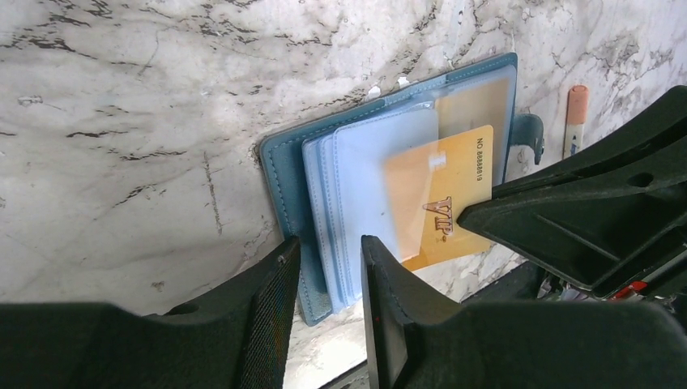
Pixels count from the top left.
Q: how far is the gold-tan card @ <437, 176> off the gripper centerline, left or right? Give it in mm.
A: 52 to the right
Q: How far ahead of the fingertips is the gold-tan card @ <437, 176>, measured along the gripper's pointing direction? Give it in mm. Just the number.
A: 37
